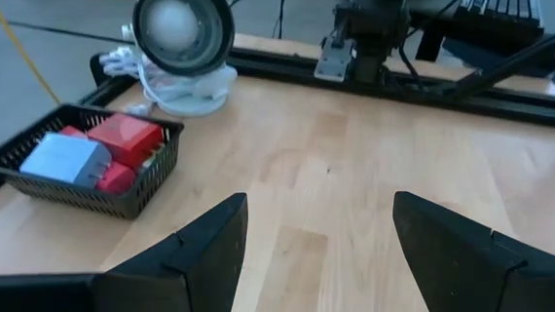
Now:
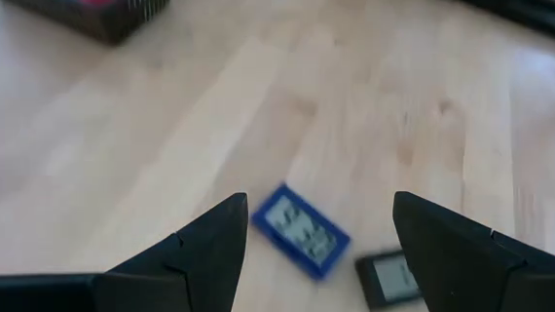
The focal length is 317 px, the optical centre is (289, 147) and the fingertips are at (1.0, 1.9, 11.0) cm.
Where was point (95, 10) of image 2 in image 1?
[119, 196]
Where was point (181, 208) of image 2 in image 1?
out of view
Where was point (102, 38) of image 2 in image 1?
[125, 216]
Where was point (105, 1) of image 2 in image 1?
[128, 187]
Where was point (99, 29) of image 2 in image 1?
[122, 210]
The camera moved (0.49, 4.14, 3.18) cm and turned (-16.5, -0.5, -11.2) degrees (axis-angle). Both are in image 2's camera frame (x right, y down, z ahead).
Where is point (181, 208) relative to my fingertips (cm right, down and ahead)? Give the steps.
In image 1: out of view, so can't triangulate
Depth by eye ≈ 21.5 cm
Right of the camera = (x - centre x) · depth / focal length = (181 - 289) · 21.5 / 317 = -7.3 cm
Down from the camera = (y - centre y) · depth / focal length = (208 - 147) · 21.5 / 317 = 4.1 cm
Offset = (right, down, depth) - fingertips = (-7.3, 4.1, 21.5) - (1.0, 1.9, 11.0) = (-8.3, 2.2, 10.5) cm
Would the fingertips close on that exact spot? no
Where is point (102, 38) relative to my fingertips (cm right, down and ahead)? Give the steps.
In image 1: (125, 216)
Lens distortion: small
With the camera's turn undone = (125, 216) rotated by (16.5, 0.5, 11.2) degrees = (128, 92)
Parallax in y = 92 - 38 = 54 px
Pixels from centre = 92 - 147 = -55 px
Depth = (focal length · move down - pixels from centre · move ahead) / parallax = (317 · 4.14 - (-55) · 3.18) / 54 = (1312.38 - (-174.9)) / 54 = 1487.28 / 54 = 27.5 cm
Right of the camera ≈ -16.5 cm
Down from the camera ≈ -9.6 cm
Offset = (right, down, depth) - fingertips = (-16.5, -9.6, 27.5) - (1.0, 1.9, 11.0) = (-17.5, -11.5, 16.5) cm
Would the fingertips close on that exact spot? no
